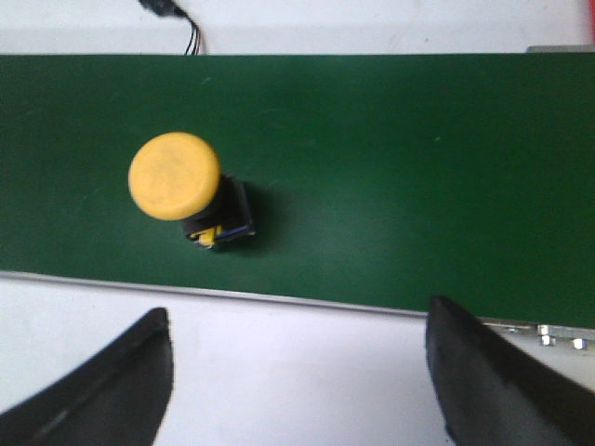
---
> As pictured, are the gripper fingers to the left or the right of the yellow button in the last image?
Right.
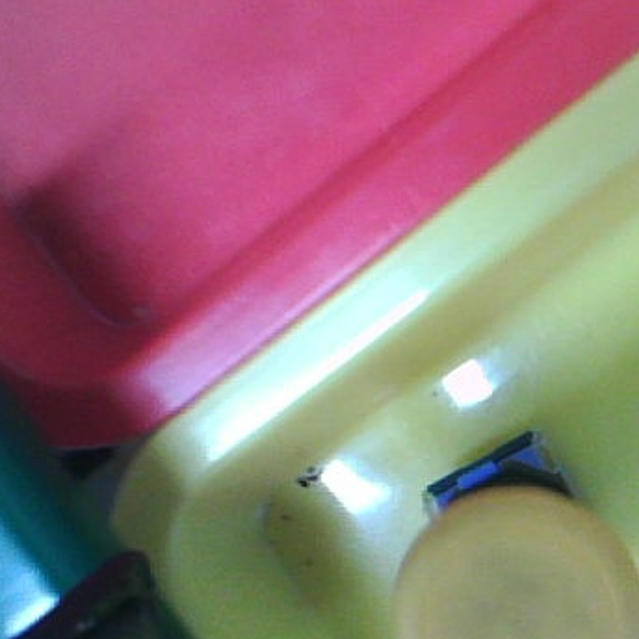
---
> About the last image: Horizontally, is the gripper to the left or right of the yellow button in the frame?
Left.
